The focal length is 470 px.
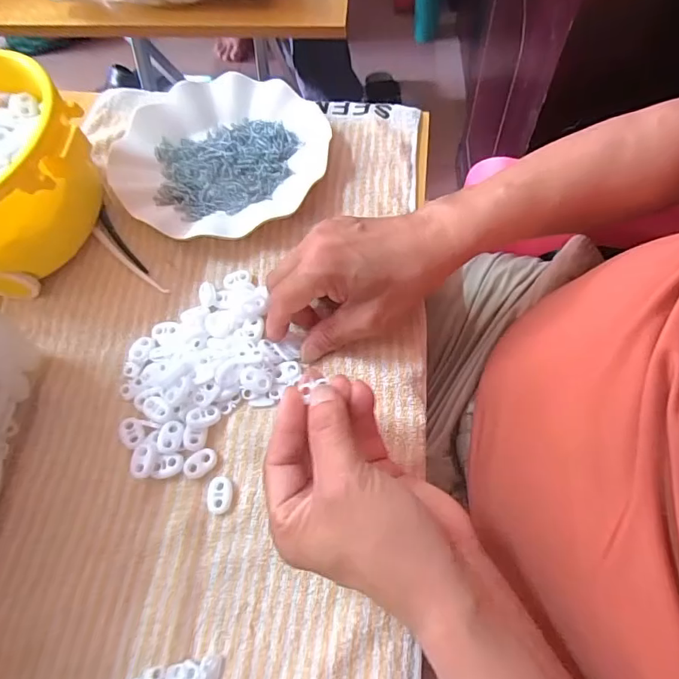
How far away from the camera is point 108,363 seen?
1.187ft

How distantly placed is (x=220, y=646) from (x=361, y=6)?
5.704 ft

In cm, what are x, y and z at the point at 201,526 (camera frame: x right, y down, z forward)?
(-8.7, 11.8, 31.3)

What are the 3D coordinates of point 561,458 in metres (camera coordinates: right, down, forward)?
(0.120, 0.064, 0.250)

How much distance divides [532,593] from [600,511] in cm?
6.9

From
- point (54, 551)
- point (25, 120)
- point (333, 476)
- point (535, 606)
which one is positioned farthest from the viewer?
point (25, 120)

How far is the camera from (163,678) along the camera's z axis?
0.280m

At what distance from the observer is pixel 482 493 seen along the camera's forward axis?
29.7 centimetres

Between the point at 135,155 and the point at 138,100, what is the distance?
0.304 feet

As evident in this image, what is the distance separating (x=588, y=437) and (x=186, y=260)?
32.0 cm

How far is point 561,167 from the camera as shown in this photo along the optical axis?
1.029 ft

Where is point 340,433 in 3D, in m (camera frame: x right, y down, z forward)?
(0.001, 0.047, 0.239)

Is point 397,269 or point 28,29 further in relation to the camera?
point 28,29

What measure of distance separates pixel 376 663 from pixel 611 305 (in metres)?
0.244

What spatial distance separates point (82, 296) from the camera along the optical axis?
38.8 centimetres

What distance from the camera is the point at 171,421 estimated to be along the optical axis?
1.090 ft

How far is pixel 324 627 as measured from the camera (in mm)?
284

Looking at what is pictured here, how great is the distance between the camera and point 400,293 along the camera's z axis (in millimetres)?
303

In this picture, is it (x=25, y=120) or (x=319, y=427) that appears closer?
(x=319, y=427)

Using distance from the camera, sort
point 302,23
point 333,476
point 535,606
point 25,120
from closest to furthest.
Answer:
point 333,476, point 535,606, point 25,120, point 302,23

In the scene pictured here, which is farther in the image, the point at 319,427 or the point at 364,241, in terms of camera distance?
the point at 364,241

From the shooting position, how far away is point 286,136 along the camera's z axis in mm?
420

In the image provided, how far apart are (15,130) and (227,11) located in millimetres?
296
